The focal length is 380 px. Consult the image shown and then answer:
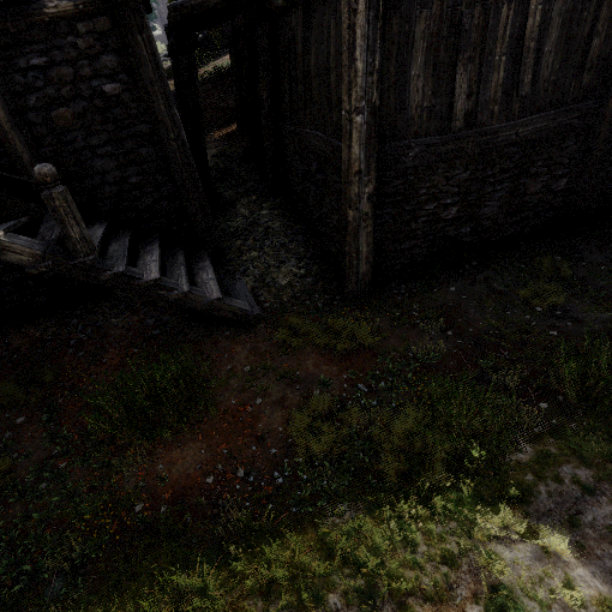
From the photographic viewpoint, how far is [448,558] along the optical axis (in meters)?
3.57

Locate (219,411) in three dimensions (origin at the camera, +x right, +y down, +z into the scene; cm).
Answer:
(-133, 161, 565)

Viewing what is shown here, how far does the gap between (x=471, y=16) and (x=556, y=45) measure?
1.78 meters

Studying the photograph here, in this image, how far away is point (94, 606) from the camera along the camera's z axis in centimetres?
354

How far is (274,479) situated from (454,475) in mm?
2118

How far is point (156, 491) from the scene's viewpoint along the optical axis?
462 centimetres

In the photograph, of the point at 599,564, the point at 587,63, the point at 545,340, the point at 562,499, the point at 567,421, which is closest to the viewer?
the point at 599,564

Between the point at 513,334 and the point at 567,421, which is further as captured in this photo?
the point at 513,334

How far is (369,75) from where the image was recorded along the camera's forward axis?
5797 mm

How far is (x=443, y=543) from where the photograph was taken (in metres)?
3.70

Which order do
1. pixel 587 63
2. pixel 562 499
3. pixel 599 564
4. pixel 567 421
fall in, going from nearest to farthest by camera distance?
1. pixel 599 564
2. pixel 562 499
3. pixel 567 421
4. pixel 587 63

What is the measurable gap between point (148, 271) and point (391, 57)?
508 cm

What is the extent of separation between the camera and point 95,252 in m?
5.95

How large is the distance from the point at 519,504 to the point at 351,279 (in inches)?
174

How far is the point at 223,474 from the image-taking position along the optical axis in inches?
186

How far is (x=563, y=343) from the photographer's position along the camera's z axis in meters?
5.94

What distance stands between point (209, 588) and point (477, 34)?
325 inches

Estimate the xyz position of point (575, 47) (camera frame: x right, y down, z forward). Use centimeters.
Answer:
(447, -427, 694)

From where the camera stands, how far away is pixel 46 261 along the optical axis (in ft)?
18.5

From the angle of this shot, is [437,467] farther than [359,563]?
Yes

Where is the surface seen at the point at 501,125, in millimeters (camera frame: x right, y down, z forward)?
(3340, -3074, 7017)

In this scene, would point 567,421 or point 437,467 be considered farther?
point 567,421

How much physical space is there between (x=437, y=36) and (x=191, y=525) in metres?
7.57
